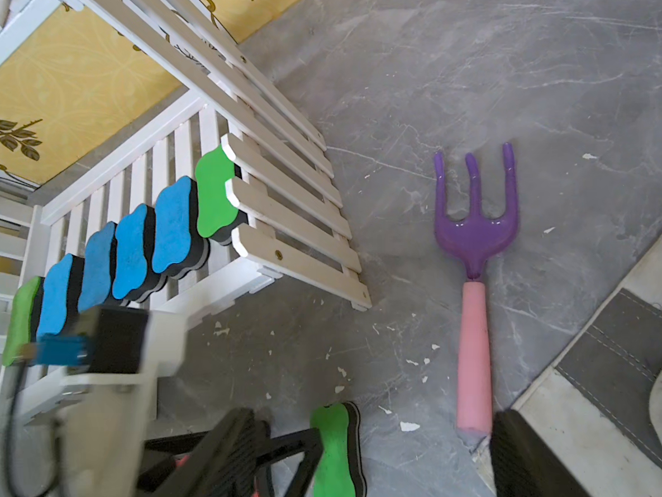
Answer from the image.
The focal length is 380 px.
(1) What's the along-axis gap between the gripper tips and the pink handle at x=475, y=361?
Solution: Around 143 millimetres.
(2) Side offset from my fingertips to the pink handle at x=475, y=361?
Solution: Right 80 millimetres.
(3) How far is the purple garden fork at x=475, y=238 displaced sideways from the gripper fingers?
Solution: Right 92 millimetres.
